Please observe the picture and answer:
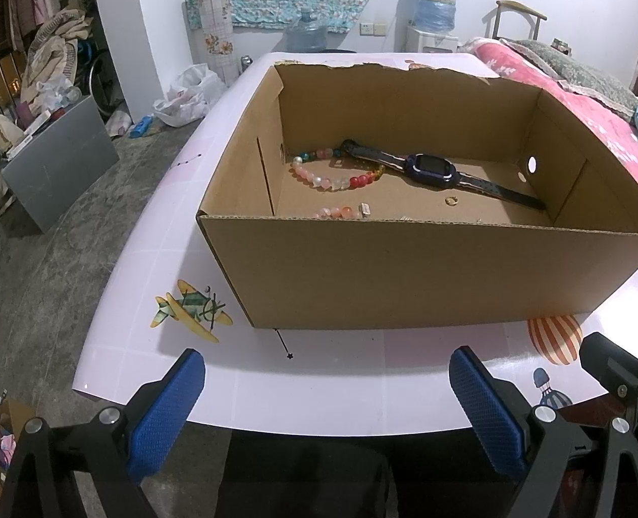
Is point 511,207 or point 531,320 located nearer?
point 531,320

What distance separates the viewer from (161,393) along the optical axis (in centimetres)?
7.6

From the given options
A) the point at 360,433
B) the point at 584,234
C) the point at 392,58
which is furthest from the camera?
the point at 392,58

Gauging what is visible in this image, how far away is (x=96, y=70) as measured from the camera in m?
1.324

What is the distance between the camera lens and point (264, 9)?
1484 mm

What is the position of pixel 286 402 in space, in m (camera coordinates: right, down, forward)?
(-0.021, 0.093, 0.186)

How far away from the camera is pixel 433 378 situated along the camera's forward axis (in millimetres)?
189

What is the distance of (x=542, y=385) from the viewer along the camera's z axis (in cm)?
17.3

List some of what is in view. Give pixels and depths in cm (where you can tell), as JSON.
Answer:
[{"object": "small gold ring", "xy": [449, 200]}, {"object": "dark purple watch", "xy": [431, 167], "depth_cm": 29.8}, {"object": "multicoloured bead bracelet", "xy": [332, 183]}, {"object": "pale pink table", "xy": [325, 385], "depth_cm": 19.2}, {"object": "grey cabinet", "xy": [58, 158]}, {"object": "open cardboard box", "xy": [426, 268], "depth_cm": 15.0}]

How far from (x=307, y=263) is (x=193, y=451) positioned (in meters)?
0.664

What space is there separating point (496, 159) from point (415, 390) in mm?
298

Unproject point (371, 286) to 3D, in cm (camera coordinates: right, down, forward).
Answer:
(2.8, 1.5, 16.6)

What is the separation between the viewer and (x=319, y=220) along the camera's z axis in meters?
0.126

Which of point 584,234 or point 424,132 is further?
point 424,132

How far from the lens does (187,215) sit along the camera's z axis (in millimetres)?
296

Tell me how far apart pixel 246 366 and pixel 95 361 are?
0.141m

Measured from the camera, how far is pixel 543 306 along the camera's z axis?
18.7 centimetres

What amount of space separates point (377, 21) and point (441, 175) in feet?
6.452
